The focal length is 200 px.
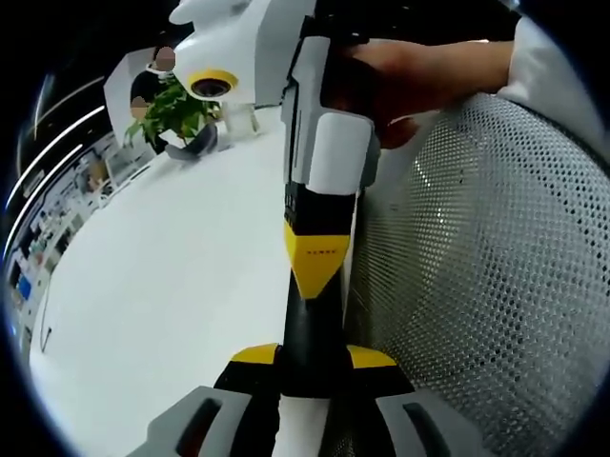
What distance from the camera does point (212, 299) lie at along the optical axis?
161 millimetres

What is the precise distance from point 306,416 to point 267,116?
42.19 inches

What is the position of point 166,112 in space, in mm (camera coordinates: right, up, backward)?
(-443, 387, -380)

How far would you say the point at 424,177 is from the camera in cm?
13.0

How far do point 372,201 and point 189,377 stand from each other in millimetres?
231

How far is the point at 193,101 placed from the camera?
0.396m

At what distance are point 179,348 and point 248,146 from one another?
0.498 metres

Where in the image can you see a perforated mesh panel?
[477,266]

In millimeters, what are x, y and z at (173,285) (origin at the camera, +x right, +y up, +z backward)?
(-151, -45, -175)

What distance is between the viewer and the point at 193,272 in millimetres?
185

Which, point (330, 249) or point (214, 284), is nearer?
point (330, 249)

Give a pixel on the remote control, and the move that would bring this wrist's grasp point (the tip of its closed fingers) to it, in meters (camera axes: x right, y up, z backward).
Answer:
[310, 333], offset (0.000, 0.000, 0.021)

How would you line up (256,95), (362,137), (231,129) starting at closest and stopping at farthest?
(362,137), (256,95), (231,129)

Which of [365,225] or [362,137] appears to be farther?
[365,225]

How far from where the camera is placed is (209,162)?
17.25 inches

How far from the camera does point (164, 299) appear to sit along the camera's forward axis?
0.162 meters

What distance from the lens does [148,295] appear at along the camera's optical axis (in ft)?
0.544

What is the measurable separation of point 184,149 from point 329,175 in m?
0.562

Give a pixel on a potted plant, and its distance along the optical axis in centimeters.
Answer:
[176, 114], 40.2 centimeters

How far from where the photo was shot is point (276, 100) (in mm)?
104
